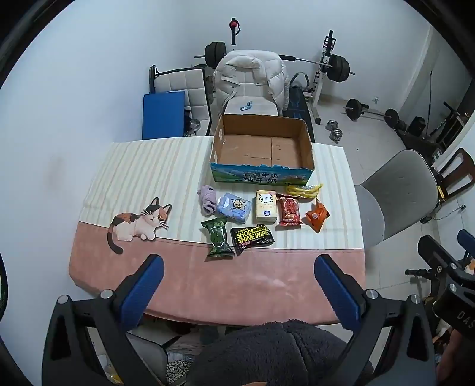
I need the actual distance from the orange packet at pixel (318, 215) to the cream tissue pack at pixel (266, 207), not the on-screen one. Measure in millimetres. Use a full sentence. Measured in 3D, the distance from the orange packet at pixel (318, 215) to the cream tissue pack at pixel (266, 207) is 174 mm.
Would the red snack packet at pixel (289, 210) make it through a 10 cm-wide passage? Yep.
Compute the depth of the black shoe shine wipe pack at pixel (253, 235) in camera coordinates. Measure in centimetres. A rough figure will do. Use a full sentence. Relative to the camera, the black shoe shine wipe pack at pixel (253, 235) sits at a depth of 54 cm.
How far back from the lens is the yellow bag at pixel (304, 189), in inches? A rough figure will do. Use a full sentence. The yellow bag at pixel (304, 189) sits 24 in from the camera.
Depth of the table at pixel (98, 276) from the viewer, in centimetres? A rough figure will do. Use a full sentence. The distance from the camera to the table at pixel (98, 276) is 49 cm.
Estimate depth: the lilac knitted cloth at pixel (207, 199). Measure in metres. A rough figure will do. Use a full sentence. Seen from the camera, the lilac knitted cloth at pixel (207, 199) lies at a depth of 0.58 m.
